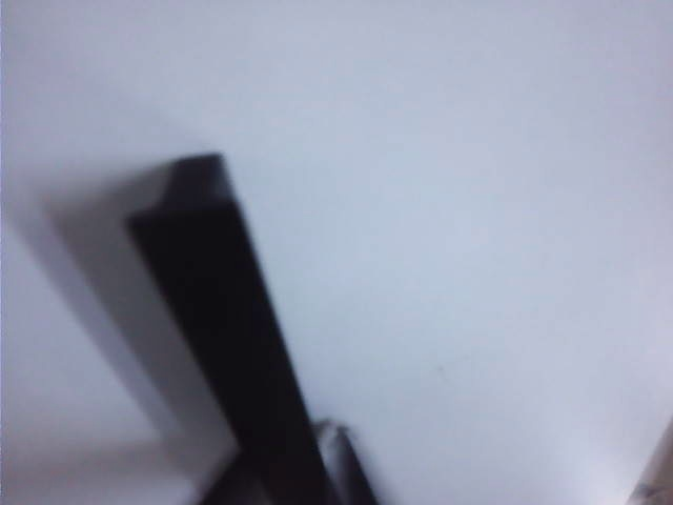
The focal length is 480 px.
| farther target (the handle located at (222, 317), the spot at (330, 319)) | The spot at (330, 319). |
| measured depth of the spot at (276, 338) | 2.7 inches. |
| the spot at (299, 312) vs the spot at (207, 278) depth delta | 1.0 inches. |
| measured depth of the spot at (92, 142) | 2.7 inches. |
